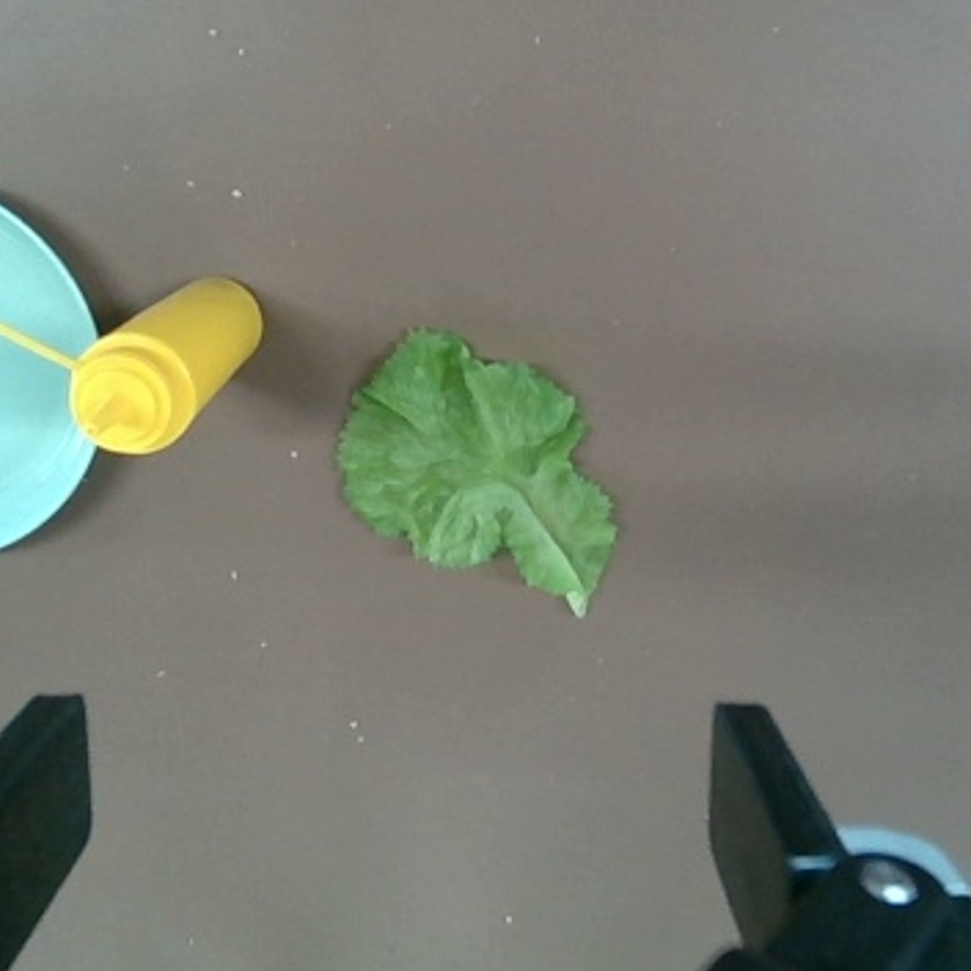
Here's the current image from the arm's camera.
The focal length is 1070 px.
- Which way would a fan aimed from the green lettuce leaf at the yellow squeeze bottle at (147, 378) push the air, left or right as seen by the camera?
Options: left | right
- left
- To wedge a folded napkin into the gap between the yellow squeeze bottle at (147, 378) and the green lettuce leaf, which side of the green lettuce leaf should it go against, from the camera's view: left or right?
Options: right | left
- left
